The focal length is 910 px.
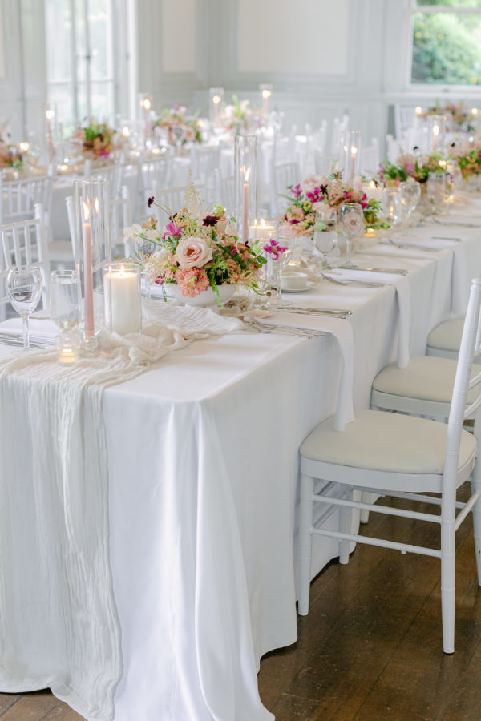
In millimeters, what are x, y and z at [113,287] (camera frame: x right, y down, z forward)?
(-315, -182, 2264)

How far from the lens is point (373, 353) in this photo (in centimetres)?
305

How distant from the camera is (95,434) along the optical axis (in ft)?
6.69

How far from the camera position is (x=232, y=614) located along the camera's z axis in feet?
6.72

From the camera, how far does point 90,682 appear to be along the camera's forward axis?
218cm

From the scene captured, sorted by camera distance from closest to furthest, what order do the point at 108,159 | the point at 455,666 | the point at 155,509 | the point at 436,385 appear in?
the point at 155,509 → the point at 455,666 → the point at 436,385 → the point at 108,159

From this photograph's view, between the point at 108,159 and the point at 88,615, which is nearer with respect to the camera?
the point at 88,615

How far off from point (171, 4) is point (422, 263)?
8.20 meters

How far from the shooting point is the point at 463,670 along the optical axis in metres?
2.43

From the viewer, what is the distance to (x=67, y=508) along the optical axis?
2.09 meters

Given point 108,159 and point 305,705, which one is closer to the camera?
point 305,705

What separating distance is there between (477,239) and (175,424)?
2693 mm

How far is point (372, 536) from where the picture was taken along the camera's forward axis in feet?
10.4

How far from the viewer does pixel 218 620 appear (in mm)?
1968

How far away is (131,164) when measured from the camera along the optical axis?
249 inches

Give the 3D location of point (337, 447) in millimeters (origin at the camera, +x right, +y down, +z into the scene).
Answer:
(262, 234, 2463)

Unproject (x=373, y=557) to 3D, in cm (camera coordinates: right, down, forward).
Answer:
(44, 66, 303)

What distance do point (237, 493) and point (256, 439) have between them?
0.14 m

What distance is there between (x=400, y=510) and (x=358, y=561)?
60cm

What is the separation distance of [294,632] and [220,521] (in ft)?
2.19

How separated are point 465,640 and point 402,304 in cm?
111

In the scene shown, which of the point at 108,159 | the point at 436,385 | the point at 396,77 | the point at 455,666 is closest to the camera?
the point at 455,666

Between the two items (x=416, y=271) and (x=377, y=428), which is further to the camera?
(x=416, y=271)
